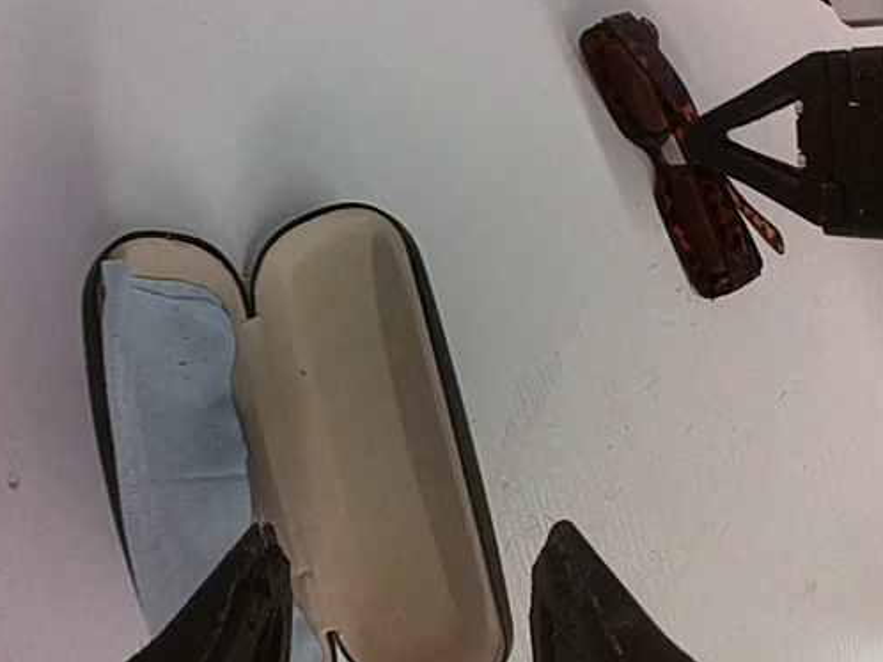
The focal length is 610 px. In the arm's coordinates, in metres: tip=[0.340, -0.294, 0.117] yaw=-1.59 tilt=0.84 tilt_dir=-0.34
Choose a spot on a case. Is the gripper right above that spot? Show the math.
Case: at (366, 481)
Where the gripper would land: (315, 504)
Offset right in the image ≈ 0.016 m
Offset up in the image ≈ 0.007 m
Image right, in the arm's axes = (cos(yaw), sin(yaw)) = (cos(-1.59), sin(-1.59)) = (-0.019, -1.000)
Image up, in the arm's axes = (-sin(yaw), cos(yaw)) = (1.000, -0.019)
Move = offset right × image right + offset up × image up = 0.016 × (-0.019, -1.000) + 0.007 × (1.000, -0.019) = (0.007, -0.016) m
Target = tip + move = (0.340, -0.294) + (0.007, -0.016) = (0.347, -0.310) m
Length of the move = √(0.007² + (-0.016)²) = 0.017 m
Lined up (within 0.02 m)? 0.017 < 0.02, so yes
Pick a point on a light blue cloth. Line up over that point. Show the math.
Light blue cloth: at (169, 331)
Where the gripper would land: (315, 504)
Offset right in the image ≈ -0.049 m
Offset up in the image ≈ 0.051 m
Image right, in the arm's axes = (cos(yaw), sin(yaw)) = (cos(-1.59), sin(-1.59)) = (-0.019, -1.000)
Image up, in the arm's axes = (-sin(yaw), cos(yaw)) = (1.000, -0.019)
Move = offset right × image right + offset up × image up = -0.049 × (-0.019, -1.000) + 0.051 × (1.000, -0.019) = (0.052, 0.048) m
Target = tip + move = (0.340, -0.294) + (0.052, 0.048) = (0.392, -0.246) m
Length of the move = √(0.052² + 0.048²) = 0.071 m
Lined up before the move (within 0.02 m)? 0.071 ≥ 0.02, so no
